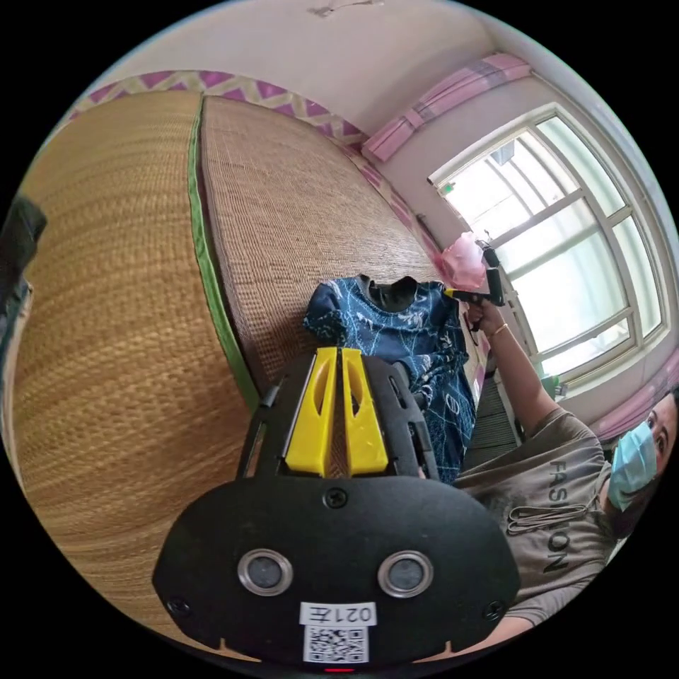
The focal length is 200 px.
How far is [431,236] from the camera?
1305 millimetres

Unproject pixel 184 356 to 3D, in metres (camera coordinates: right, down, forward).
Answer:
(-0.148, 0.011, 0.153)

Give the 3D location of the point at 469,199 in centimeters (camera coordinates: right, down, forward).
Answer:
(104.0, -118.6, 116.4)

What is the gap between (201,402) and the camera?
0.497ft

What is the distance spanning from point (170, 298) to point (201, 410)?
0.387 feet

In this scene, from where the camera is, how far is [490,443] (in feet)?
4.258

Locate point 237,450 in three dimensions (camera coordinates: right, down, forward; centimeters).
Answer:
(-9.9, 9.9, 15.7)

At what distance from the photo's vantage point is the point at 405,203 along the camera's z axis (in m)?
1.323

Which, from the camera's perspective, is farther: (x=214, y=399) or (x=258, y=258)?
(x=258, y=258)

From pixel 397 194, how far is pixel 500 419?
1.984 metres

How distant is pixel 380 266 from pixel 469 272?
85.9cm

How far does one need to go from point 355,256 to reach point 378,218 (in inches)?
14.89

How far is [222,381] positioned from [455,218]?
67.72 inches

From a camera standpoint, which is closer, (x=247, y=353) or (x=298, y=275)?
(x=247, y=353)

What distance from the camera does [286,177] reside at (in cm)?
40.2

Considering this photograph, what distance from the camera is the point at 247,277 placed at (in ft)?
0.763

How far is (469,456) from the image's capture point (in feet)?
4.775

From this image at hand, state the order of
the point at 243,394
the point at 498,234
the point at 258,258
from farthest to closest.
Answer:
the point at 498,234, the point at 258,258, the point at 243,394

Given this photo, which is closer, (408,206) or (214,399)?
(214,399)

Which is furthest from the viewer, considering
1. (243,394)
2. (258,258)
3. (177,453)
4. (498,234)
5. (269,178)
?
(498,234)

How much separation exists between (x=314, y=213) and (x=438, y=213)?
137.0 centimetres

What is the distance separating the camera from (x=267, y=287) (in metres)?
0.249

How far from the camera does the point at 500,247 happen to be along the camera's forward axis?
114.8 cm
